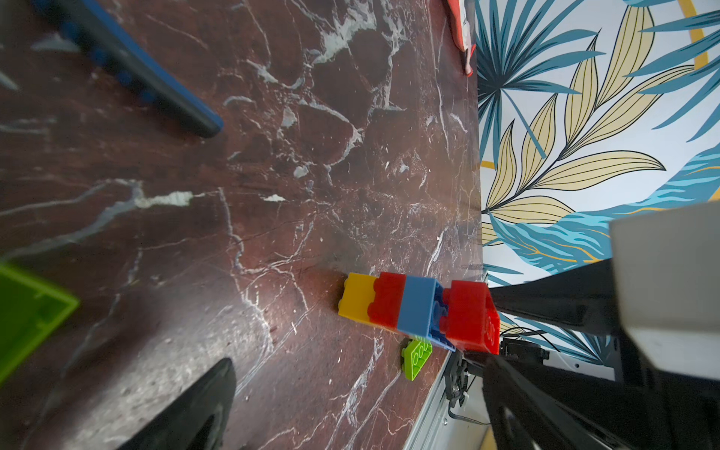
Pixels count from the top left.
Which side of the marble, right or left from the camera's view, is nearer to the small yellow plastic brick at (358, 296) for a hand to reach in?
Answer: Right.
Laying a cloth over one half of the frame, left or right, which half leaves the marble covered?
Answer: Left.
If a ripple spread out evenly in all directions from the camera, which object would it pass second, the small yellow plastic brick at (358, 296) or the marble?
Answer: The small yellow plastic brick.
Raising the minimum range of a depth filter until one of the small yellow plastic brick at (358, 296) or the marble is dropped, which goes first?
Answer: The marble.
